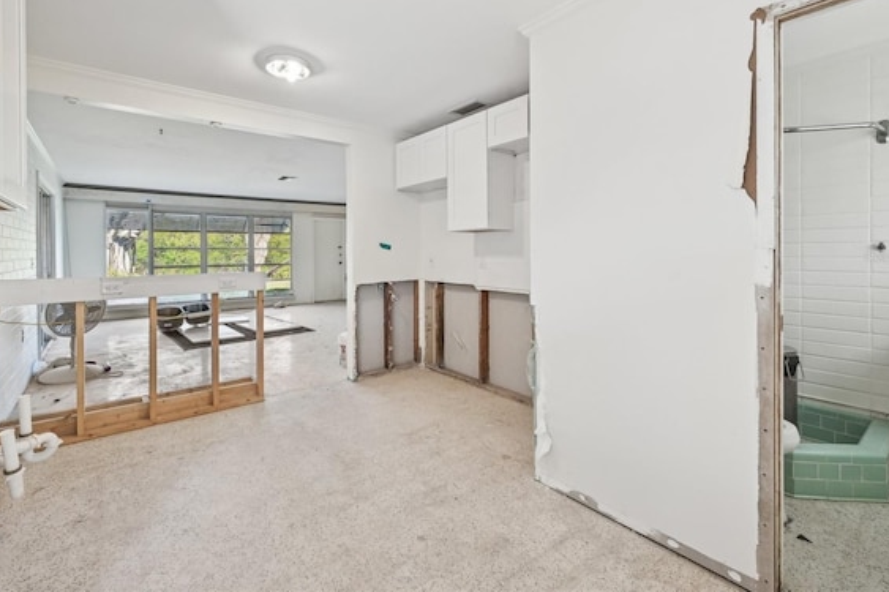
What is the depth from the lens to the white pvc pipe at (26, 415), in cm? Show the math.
Edge pixels: (24, 394), (26, 436)
Physical span across the view ~ 16.9 cm
Apparent span = sqrt((26 - 24)**2 + (436 - 394)**2) = 42 px
Focal length ~ 410 px
Depth = focal length * physical span / apparent span = 410 * 16.9 / 42 = 165.0 cm
